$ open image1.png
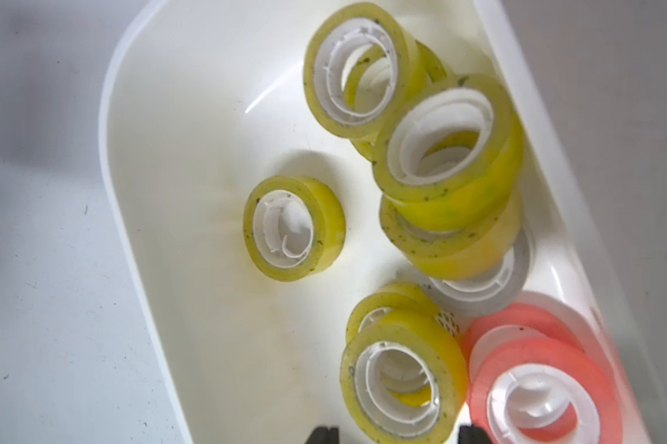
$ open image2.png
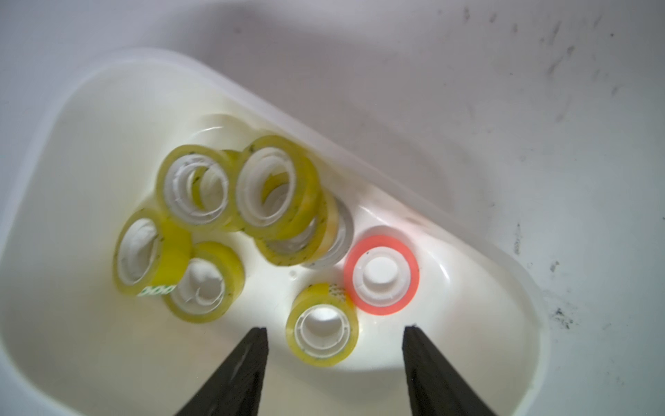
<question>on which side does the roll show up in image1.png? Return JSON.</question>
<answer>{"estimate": "right"}</answer>
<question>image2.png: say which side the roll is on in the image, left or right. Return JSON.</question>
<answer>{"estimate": "left"}</answer>
